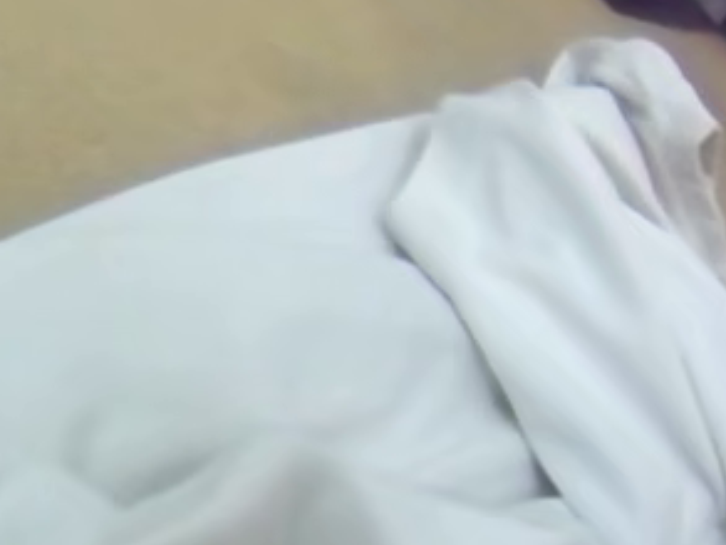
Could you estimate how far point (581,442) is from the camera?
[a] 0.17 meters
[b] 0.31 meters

b

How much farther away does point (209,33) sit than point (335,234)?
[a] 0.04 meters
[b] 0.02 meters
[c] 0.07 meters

c

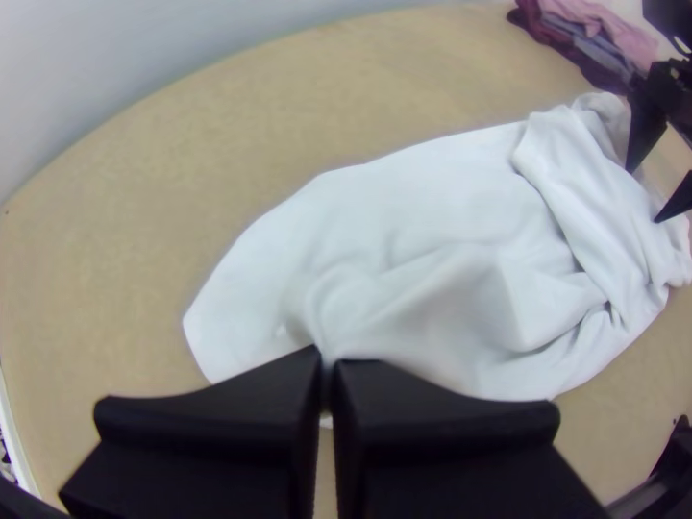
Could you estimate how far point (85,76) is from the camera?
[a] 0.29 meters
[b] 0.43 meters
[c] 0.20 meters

a

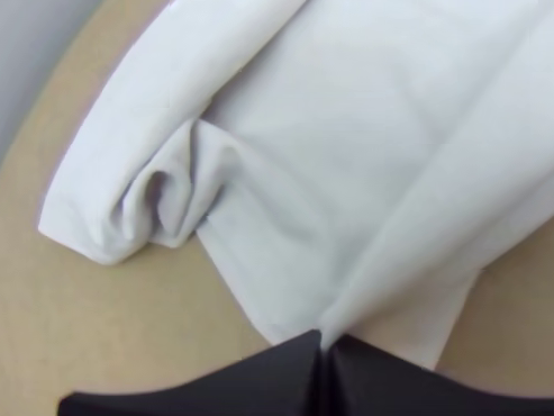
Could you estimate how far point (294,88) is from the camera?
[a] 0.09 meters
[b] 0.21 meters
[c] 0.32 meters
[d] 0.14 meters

b

